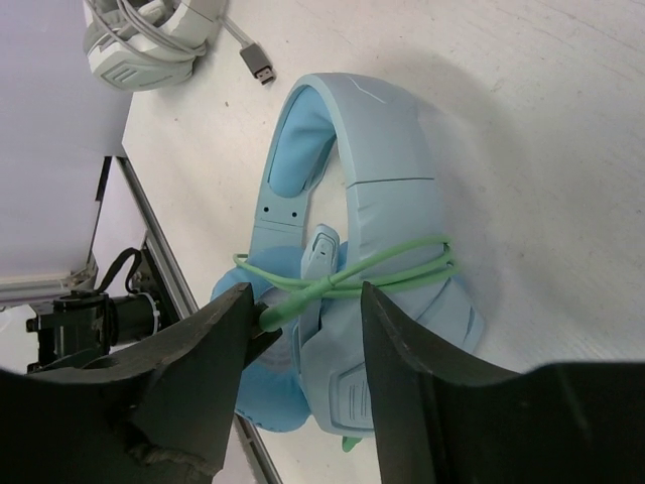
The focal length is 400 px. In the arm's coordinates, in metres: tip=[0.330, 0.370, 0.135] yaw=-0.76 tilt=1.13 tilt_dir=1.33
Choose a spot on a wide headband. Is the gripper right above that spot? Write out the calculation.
Wide headband: at (394, 151)
Where the gripper would land: (326, 290)
Gap right in the picture: about 0.010 m
Gap up in the picture: about 0.059 m
Picture right, in the arm's axes = (cos(yaw), sin(yaw)) = (cos(-0.76), sin(-0.76)) = (0.725, -0.689)
Picture up, in the arm's axes = (-sin(yaw), cos(yaw)) = (0.689, 0.725)
Move = gap right * picture right + gap up * picture up = 0.010 * (0.725, -0.689) + 0.059 * (0.689, 0.725) = (0.048, 0.036) m
Target = tip + move = (0.330, 0.370) + (0.048, 0.036) = (0.378, 0.406) m
Length of the move = sqrt(0.048^2 + 0.036^2) = 0.060 m
Lined up (within 0.02 m)? 0.060 >= 0.02, so no
